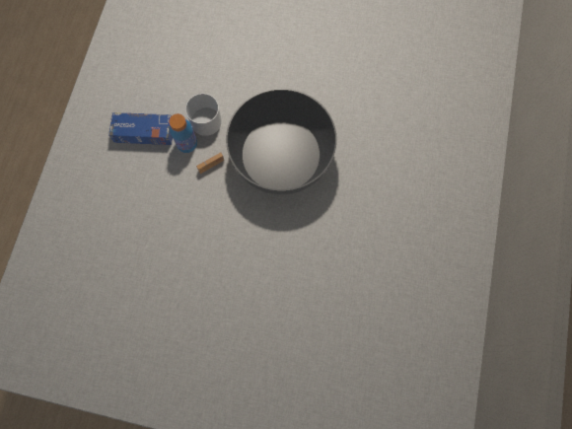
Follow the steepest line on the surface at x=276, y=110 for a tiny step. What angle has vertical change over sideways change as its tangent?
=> 65°
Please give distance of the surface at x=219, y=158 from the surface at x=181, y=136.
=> 86mm
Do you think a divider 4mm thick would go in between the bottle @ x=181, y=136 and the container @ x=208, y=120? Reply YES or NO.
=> YES
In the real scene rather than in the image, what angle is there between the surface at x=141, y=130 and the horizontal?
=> 0°
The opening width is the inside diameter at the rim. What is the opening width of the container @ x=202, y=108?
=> 62mm
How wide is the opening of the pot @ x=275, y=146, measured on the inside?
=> 200mm
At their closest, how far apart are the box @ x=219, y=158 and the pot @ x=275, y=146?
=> 21mm
